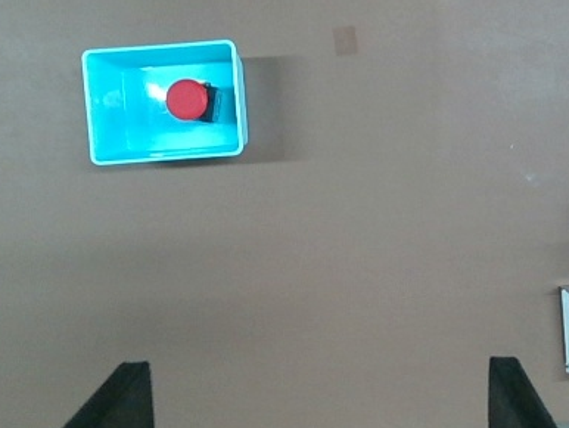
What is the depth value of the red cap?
52.6 cm

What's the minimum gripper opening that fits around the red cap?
3.7 cm

